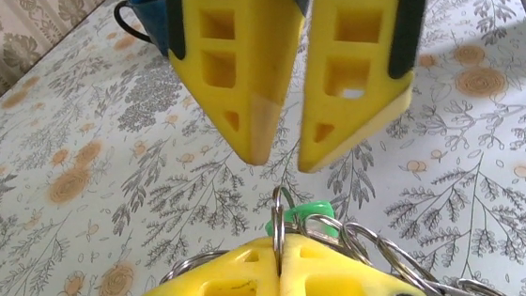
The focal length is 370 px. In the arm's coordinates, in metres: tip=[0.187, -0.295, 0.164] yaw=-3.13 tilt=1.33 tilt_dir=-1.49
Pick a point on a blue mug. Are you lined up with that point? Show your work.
Blue mug: at (148, 13)
Going straight down, the gripper lands: below the picture
Offset right in the picture ≈ -0.174 m
Offset up in the picture ≈ 0.368 m
Picture right, in the arm's axes = (cos(yaw), sin(yaw)) = (cos(-3.13), sin(-3.13)) = (-1.000, -0.012)
Picture up, in the arm's axes = (-sin(yaw), cos(yaw)) = (0.012, -1.000)
Move = offset right · picture right + offset up · picture up = -0.174 · (-1.000, -0.012) + 0.368 · (0.012, -1.000) = (0.178, -0.366) m
Target = tip + move = (0.187, -0.295) + (0.178, -0.366) = (0.365, -0.661) m
Distance to move = √(0.178² + (-0.366)²) = 0.407 m
Lined up (within 0.02 m)? 0.407 ≥ 0.02, so no
